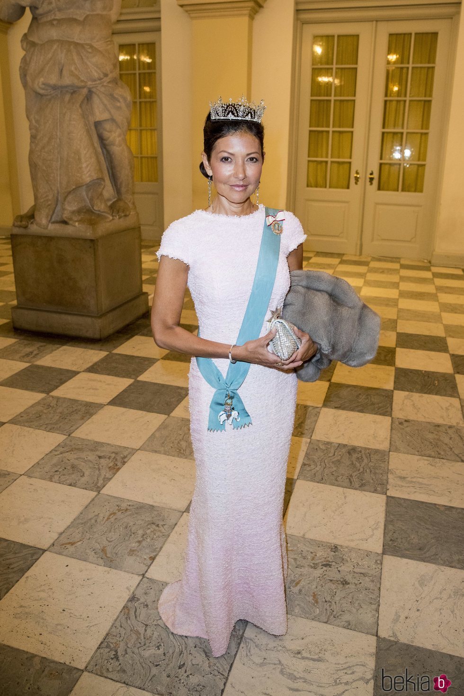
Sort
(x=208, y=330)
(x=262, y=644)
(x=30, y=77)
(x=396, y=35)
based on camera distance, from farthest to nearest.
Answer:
(x=396, y=35) → (x=30, y=77) → (x=262, y=644) → (x=208, y=330)

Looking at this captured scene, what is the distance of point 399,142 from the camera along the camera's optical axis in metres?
7.95

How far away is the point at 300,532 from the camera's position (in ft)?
7.61

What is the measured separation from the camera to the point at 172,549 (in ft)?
7.22

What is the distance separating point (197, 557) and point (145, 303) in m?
3.70

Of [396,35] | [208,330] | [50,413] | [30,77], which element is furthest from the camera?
[396,35]

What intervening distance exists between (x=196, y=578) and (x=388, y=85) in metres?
7.74

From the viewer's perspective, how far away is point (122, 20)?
840 cm

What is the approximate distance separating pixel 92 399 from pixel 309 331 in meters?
2.27

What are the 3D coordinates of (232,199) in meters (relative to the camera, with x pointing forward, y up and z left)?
(1.45, 0.38, 0.00)

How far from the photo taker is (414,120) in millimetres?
7789

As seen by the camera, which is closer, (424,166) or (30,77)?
(30,77)

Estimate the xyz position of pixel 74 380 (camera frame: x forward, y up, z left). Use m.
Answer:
(3.77, -0.22, 1.06)

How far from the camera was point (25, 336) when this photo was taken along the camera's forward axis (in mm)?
4594

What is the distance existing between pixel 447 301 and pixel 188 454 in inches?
159

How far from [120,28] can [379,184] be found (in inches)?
179

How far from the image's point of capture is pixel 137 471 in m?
2.72

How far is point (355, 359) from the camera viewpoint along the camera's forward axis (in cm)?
157

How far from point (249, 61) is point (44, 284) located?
4.84 meters

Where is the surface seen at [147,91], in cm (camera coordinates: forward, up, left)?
(870, 396, 130)

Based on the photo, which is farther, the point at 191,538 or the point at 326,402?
the point at 326,402

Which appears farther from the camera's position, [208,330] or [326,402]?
[326,402]

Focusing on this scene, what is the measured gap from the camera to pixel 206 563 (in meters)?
1.63
